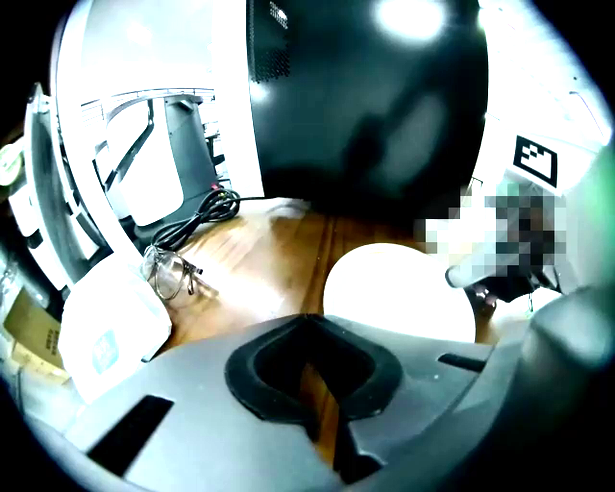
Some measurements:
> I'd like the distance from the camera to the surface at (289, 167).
243 millimeters
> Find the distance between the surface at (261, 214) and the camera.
276 millimeters
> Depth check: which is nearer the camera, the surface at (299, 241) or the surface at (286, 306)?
The surface at (286, 306)
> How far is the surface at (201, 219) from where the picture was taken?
231 millimeters
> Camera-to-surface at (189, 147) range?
760 millimeters
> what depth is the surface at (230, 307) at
130 millimeters
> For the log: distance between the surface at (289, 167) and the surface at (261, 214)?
107 millimeters
